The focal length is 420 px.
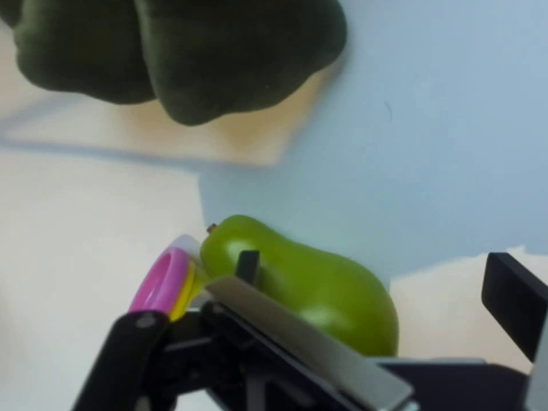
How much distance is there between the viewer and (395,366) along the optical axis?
86 mm

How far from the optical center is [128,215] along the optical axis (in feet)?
0.69

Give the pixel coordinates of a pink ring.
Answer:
[160, 279]

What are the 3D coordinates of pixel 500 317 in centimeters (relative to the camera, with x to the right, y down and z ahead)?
(8.1, 4.0, 14.6)

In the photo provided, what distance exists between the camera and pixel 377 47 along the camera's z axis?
14.5 centimetres

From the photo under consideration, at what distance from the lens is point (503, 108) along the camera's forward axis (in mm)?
149

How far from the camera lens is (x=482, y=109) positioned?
0.492 ft

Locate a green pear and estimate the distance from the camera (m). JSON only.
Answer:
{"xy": [335, 285], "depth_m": 0.172}

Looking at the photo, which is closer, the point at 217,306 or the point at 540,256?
the point at 217,306

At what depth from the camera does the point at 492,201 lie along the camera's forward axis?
0.557 feet

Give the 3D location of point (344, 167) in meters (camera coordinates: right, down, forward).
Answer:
(0.030, -0.016, 0.174)

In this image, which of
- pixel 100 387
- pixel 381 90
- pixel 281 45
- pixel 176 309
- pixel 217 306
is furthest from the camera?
pixel 176 309

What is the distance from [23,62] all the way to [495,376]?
0.16 meters

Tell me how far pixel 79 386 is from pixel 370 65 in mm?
304

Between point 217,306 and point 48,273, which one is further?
point 48,273

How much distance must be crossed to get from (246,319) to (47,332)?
0.764 feet

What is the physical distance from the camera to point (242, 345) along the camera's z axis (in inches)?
3.81

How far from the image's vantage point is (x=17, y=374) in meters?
0.32
